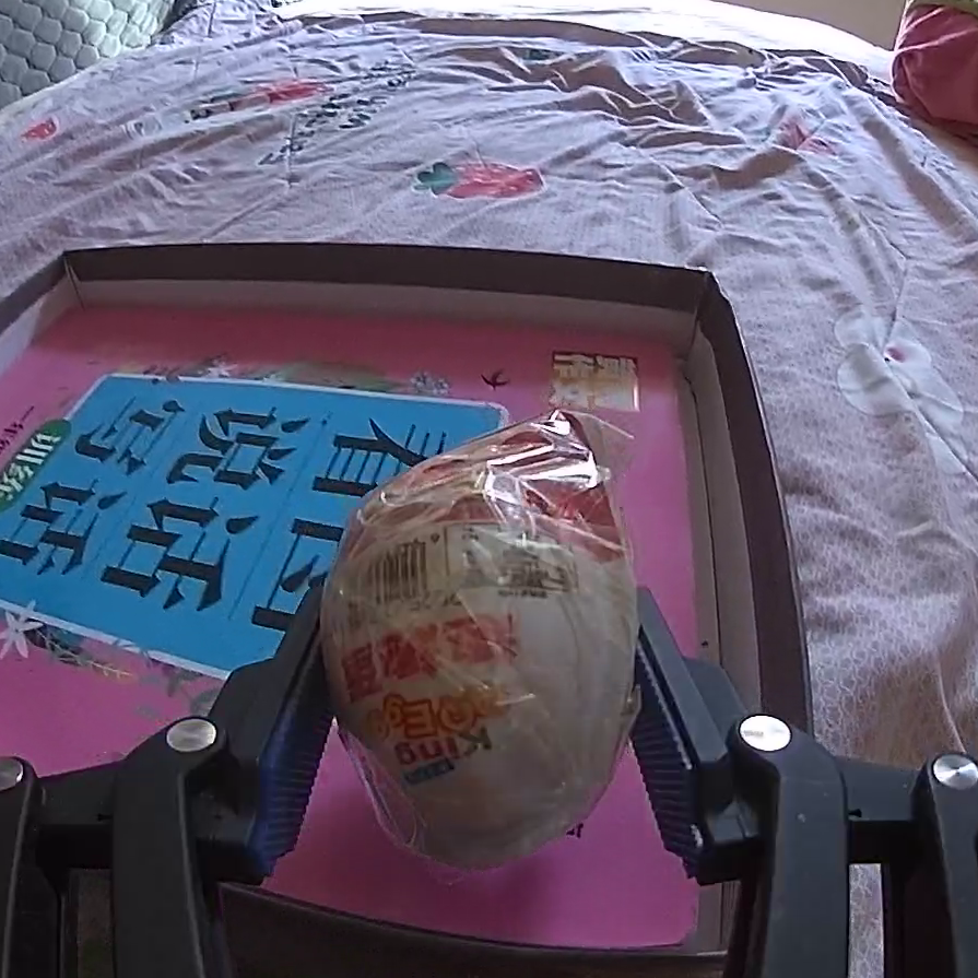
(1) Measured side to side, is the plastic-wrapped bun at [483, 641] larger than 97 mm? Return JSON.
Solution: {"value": false}
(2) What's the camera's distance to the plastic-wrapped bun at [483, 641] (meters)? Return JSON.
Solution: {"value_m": 0.081}
